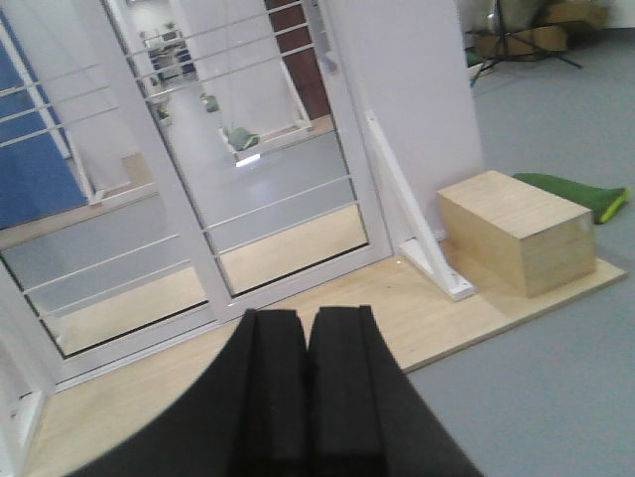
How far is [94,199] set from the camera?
1.559 metres

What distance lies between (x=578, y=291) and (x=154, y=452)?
62.94 inches

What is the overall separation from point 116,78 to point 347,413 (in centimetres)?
150.6

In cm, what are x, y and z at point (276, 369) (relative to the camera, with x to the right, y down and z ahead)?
(-0.7, 3.2, 10.5)

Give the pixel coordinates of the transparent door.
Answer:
(269, 169)

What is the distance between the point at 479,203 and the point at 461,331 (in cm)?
45.9

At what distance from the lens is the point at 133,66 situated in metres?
1.427

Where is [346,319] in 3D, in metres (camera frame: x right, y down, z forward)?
(0.010, 0.026, 0.125)

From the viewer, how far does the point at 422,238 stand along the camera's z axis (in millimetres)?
1592

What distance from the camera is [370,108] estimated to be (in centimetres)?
167.0

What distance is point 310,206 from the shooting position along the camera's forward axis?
5.650 feet

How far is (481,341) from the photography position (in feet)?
4.549

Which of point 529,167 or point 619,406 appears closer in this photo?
point 619,406

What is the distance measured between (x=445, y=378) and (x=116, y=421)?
0.965 metres

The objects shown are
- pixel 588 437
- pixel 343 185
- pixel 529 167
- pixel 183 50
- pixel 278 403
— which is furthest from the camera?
pixel 529 167

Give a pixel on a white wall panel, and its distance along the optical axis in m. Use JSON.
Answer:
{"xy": [397, 99], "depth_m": 1.695}

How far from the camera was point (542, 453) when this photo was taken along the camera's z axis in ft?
3.458

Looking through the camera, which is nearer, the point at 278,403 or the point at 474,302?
the point at 278,403

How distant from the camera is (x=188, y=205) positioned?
1.511 meters
